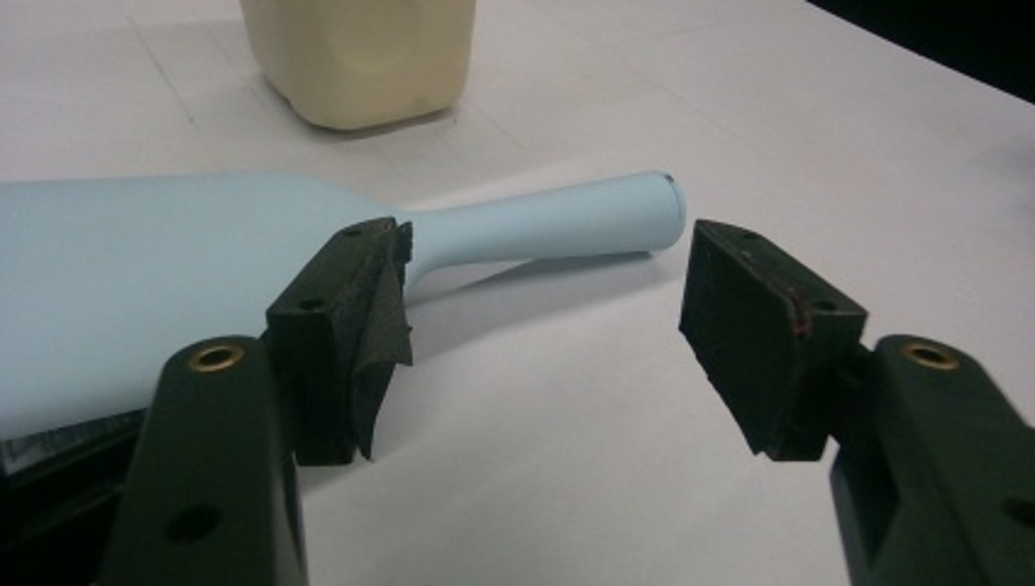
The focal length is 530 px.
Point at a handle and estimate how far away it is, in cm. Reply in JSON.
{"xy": [618, 213], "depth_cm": 18.3}
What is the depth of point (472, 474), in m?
0.141
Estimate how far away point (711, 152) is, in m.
0.278
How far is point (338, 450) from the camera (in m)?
0.080
